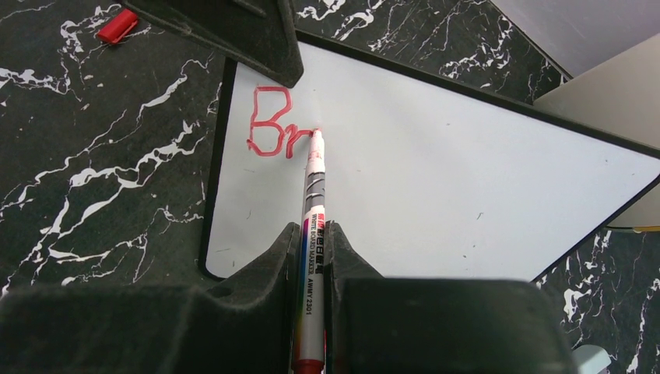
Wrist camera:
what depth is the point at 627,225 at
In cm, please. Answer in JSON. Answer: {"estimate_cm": 34.7}
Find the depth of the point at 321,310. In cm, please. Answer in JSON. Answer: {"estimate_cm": 11.4}
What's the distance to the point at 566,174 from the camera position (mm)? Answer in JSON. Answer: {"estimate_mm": 229}
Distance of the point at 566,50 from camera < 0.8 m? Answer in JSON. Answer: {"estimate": true}
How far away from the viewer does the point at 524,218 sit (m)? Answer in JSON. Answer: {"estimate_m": 0.254}
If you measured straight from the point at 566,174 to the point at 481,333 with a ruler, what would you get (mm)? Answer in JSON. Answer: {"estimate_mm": 248}
